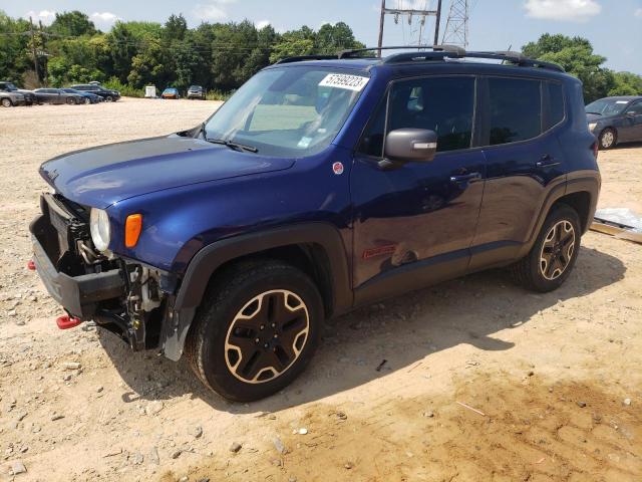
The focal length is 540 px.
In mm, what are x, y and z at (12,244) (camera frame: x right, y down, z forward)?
(-3222, 37, 5691)

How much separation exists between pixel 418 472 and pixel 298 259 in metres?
1.36

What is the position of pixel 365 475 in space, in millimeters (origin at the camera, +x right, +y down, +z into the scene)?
(221, 1158, 2693)

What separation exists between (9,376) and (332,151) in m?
2.45

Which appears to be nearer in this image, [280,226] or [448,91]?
[280,226]

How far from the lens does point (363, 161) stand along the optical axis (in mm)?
3320

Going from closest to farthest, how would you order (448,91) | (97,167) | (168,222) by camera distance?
(168,222), (97,167), (448,91)

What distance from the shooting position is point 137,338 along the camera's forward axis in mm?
2895

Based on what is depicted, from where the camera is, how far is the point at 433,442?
2.96m

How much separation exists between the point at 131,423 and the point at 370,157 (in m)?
2.08

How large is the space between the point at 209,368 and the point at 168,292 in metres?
0.52

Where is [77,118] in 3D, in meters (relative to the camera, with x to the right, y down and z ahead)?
(-11.10, -5.56, 24.86)

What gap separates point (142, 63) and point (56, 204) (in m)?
80.2

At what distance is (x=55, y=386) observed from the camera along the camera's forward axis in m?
3.35

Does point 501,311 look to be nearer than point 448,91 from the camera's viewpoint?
No

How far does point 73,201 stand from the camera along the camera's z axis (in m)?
2.92

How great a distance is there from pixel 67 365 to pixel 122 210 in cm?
148

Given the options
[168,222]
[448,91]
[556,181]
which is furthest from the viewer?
[556,181]

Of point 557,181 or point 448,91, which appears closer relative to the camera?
point 448,91

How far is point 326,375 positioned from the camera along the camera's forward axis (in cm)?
356

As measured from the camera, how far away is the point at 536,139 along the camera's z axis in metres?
4.41

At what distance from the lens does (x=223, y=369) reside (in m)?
3.01

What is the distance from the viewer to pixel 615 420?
322cm
